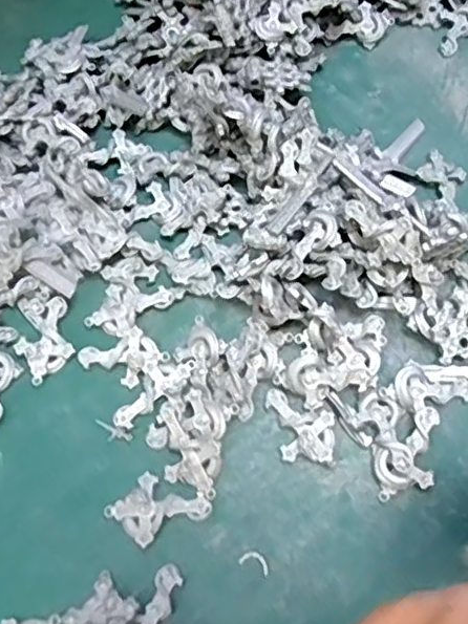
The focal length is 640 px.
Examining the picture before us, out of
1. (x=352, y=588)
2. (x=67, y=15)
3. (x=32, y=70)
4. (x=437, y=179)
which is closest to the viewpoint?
(x=352, y=588)

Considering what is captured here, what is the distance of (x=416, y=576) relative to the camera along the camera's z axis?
318mm

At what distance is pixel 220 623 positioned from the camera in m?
0.321

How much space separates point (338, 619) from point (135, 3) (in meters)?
0.463

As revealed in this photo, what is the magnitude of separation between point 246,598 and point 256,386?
104 millimetres

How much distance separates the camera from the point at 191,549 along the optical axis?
0.336 meters

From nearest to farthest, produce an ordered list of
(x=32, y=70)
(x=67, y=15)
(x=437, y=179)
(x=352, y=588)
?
(x=352, y=588)
(x=437, y=179)
(x=32, y=70)
(x=67, y=15)

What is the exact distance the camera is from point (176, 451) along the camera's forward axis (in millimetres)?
351

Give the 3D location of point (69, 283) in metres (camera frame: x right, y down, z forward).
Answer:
(-0.098, -0.018, 0.389)

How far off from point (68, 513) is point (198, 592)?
0.256 feet

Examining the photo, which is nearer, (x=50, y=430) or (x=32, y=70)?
(x=50, y=430)

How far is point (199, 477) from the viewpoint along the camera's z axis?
1.128 ft

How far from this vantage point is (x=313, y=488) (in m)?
0.342

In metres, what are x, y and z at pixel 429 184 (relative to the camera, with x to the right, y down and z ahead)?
(0.128, -0.084, 0.409)

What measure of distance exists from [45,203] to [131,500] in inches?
7.91

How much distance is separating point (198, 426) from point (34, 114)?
0.242 m

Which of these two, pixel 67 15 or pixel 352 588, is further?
pixel 67 15

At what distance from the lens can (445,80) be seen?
1.495 ft

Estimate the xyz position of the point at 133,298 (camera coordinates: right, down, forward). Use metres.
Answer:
(-0.060, -0.009, 0.388)

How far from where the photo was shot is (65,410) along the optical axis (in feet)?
1.224

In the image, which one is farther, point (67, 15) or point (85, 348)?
point (67, 15)

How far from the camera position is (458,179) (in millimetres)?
412

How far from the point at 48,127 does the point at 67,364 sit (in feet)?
0.549
